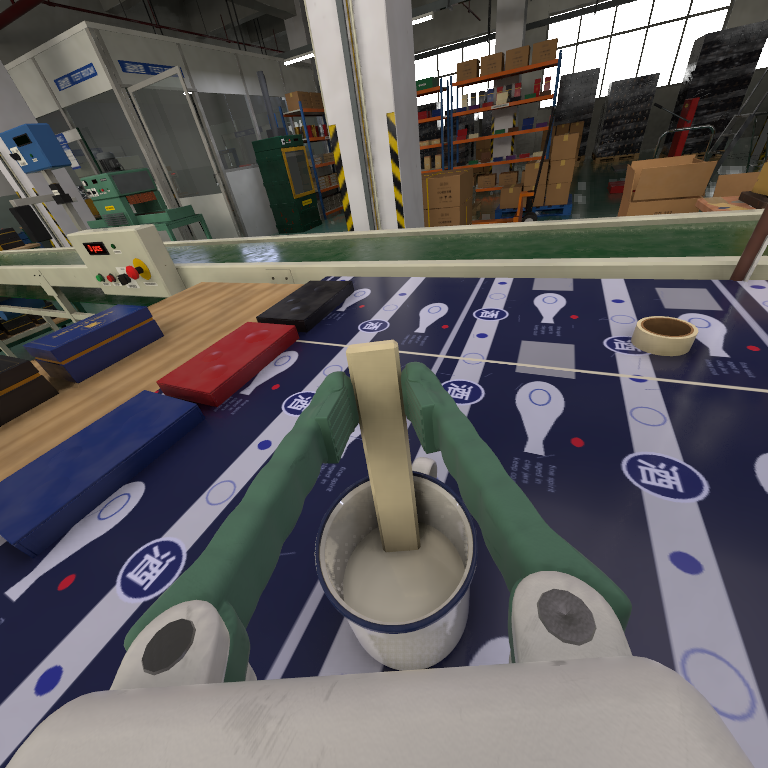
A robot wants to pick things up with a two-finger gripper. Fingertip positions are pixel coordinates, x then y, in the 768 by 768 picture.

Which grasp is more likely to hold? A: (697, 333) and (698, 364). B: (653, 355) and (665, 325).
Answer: B

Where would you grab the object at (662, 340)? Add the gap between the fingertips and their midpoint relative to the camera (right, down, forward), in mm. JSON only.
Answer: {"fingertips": [[623, 333], [703, 348]], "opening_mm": 81, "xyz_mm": [350, -55, 412]}

